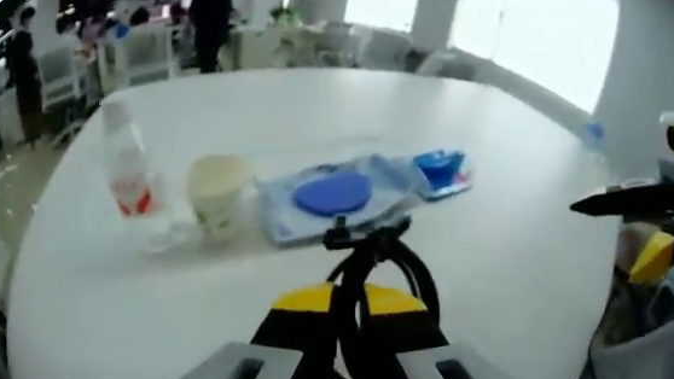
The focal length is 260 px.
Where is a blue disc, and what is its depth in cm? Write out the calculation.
Location: (333, 194)
Edge pixels: (294, 203), (371, 186)
Size in the image = sqrt((371 - 294)^2 + (203 - 186)^2) = 79 px
Physical size ≈ 11.0 cm
Distance from the camera = focal length * physical size / size in the image = 260 * 11.0 / 79 = 36.2 cm
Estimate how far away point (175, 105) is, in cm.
54.9
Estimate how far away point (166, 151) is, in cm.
38.2
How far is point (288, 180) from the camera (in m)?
0.357
